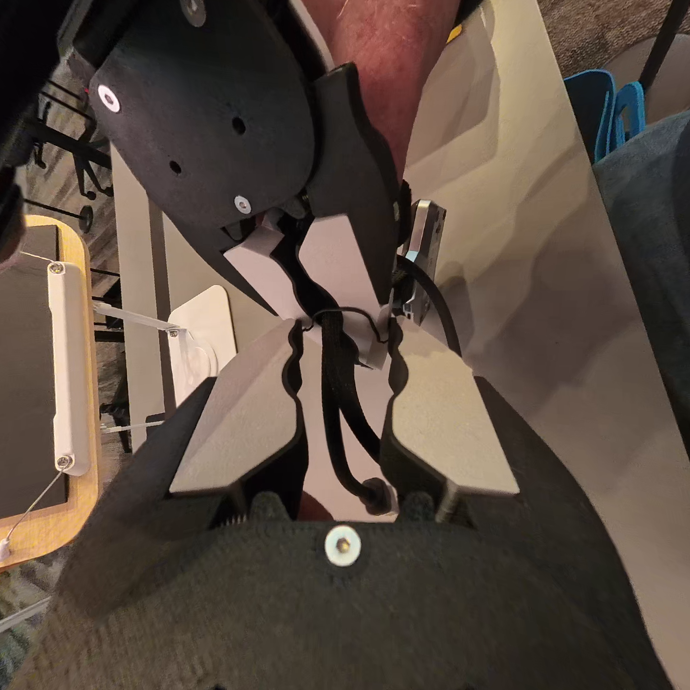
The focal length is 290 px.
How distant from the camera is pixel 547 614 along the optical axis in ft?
0.14

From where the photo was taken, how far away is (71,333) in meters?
0.28

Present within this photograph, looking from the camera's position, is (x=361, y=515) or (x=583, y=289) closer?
(x=583, y=289)

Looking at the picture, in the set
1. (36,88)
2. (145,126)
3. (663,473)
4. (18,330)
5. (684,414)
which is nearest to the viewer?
(36,88)

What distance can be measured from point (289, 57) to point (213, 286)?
421 mm

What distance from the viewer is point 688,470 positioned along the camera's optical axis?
18.1 centimetres

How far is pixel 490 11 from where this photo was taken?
0.812 feet

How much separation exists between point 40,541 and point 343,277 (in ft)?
1.22

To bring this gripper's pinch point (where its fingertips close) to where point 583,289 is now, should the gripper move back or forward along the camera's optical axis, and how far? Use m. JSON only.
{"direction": "forward", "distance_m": 0.068}

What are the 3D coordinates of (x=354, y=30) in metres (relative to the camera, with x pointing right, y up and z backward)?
(0.003, 0.090, -0.083)

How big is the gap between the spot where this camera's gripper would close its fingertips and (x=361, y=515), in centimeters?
24.7

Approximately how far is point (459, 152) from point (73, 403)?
42.4cm

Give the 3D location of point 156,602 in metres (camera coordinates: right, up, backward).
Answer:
(-0.028, -0.038, -0.043)

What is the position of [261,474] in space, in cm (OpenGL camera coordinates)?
(-1.9, -2.9, -6.5)

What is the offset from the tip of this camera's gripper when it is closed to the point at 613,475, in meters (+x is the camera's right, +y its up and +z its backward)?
(0.184, -0.100, -0.057)

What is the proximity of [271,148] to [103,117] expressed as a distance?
0.06 m

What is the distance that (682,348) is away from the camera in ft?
0.67

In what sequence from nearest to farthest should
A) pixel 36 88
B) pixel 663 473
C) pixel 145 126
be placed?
1. pixel 36 88
2. pixel 145 126
3. pixel 663 473

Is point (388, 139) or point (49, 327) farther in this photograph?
point (49, 327)

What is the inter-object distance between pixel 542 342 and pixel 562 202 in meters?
0.11

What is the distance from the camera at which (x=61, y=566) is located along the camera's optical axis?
2721 mm

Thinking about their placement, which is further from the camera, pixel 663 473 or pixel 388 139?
pixel 663 473

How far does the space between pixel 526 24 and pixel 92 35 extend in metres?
0.32

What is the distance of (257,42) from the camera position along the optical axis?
0.06 meters

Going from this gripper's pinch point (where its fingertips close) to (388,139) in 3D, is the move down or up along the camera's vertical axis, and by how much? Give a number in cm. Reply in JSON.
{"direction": "up", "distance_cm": 5.7}

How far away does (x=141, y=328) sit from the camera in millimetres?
567

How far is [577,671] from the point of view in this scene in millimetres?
37
